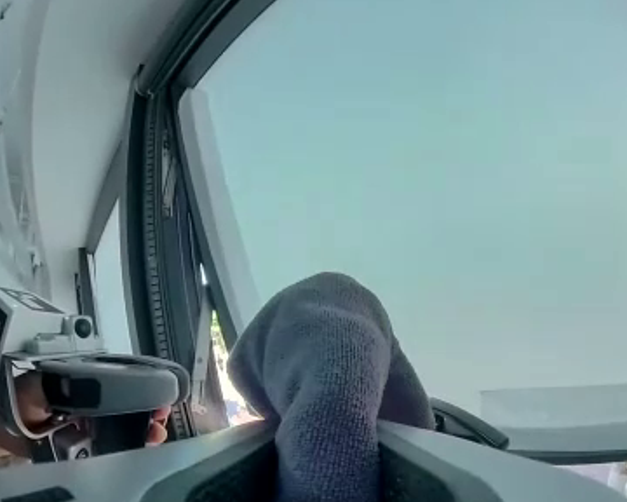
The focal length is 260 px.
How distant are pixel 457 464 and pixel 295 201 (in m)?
0.41

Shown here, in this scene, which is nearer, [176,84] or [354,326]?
[354,326]

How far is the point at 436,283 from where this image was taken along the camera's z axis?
0.980 feet

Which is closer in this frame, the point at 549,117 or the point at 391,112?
the point at 549,117

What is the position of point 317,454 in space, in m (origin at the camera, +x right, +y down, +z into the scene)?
(0.000, 0.058, 0.062)

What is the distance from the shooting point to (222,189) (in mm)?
532

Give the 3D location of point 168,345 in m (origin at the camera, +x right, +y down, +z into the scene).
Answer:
(-0.270, 0.165, 0.431)

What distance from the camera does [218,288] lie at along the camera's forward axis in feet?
1.72

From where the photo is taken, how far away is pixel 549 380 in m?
0.21

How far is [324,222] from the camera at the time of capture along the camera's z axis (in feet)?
1.30

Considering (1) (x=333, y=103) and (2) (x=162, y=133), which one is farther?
(2) (x=162, y=133)

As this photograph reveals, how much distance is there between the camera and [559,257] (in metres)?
0.21

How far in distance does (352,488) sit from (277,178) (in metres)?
0.44

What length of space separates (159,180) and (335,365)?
0.57 m

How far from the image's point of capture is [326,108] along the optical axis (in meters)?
0.38

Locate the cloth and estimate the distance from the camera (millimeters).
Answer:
(324, 417), 68 millimeters

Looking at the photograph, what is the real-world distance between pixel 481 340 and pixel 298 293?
0.27 meters

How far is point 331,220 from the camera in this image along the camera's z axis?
15.25 inches
